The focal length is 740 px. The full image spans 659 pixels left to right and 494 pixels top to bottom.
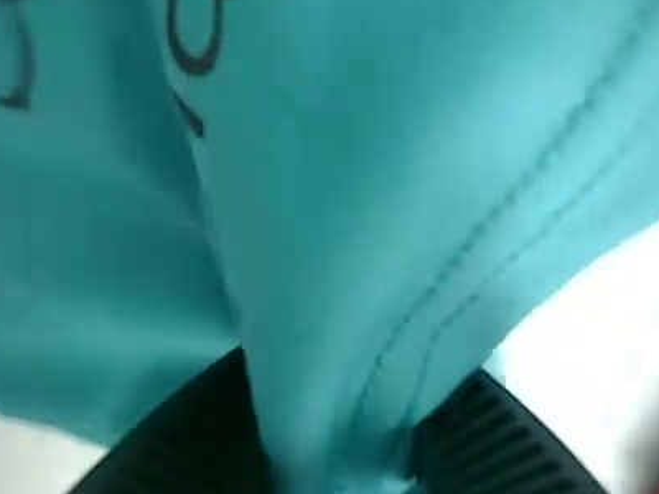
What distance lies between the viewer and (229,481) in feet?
0.316

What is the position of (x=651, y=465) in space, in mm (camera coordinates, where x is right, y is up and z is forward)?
(93, -63, 209)

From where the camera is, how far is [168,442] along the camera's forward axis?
0.334ft

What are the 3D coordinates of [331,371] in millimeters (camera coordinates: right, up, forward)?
(0, -17, 104)

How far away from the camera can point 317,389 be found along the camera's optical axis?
10.4 centimetres

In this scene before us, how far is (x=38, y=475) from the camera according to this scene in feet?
0.759

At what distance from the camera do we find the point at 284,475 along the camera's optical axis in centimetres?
10.9

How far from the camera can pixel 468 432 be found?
0.337 ft

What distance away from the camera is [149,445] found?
0.101 meters

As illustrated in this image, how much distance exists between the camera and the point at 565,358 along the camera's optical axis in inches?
7.74

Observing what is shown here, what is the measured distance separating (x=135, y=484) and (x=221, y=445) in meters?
0.013

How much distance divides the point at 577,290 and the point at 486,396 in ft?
0.288

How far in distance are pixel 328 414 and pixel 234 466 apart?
0.048 feet
